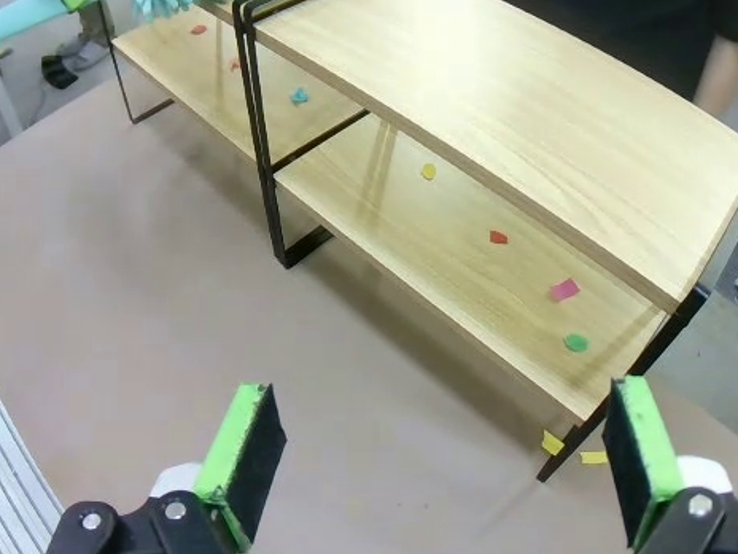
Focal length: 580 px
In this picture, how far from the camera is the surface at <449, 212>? Depth: 562 millimetres.
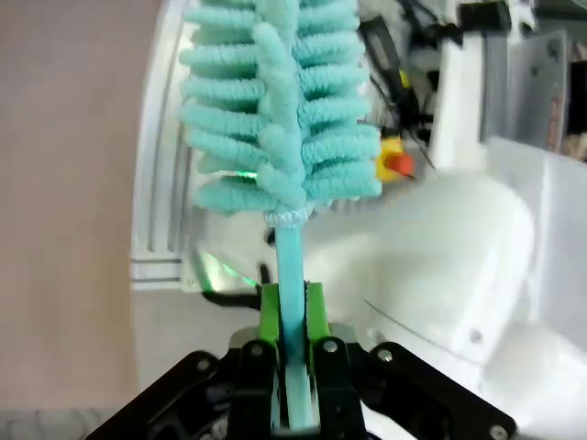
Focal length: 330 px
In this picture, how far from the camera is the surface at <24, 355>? Depth: 234 millimetres.
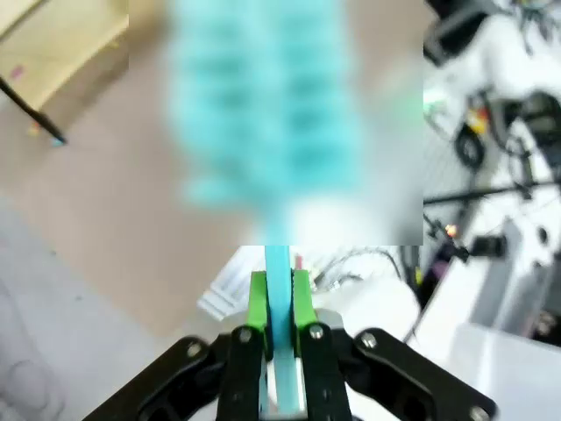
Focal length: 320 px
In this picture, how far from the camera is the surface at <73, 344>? Depth: 1173 millimetres.
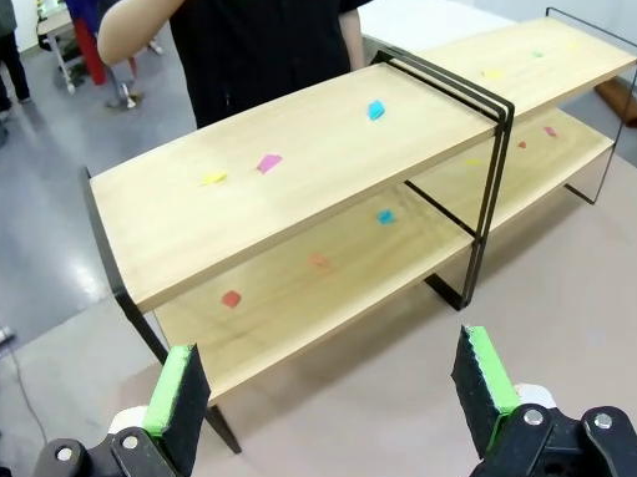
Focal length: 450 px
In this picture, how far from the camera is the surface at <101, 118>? Depth: 2837 millimetres.
